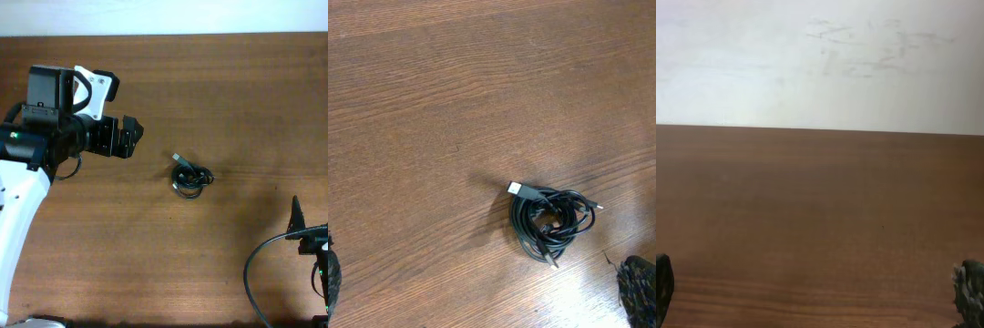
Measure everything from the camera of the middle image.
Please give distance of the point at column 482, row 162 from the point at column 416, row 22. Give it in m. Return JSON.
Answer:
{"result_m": 0.193}
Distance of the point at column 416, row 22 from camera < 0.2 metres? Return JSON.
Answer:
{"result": false}
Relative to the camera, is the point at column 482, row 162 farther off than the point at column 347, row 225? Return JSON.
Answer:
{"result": true}
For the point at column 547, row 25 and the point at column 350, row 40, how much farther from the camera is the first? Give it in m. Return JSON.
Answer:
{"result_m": 0.089}
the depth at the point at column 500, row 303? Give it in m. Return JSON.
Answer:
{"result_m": 0.318}
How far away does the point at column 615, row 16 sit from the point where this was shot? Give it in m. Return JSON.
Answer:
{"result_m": 0.468}
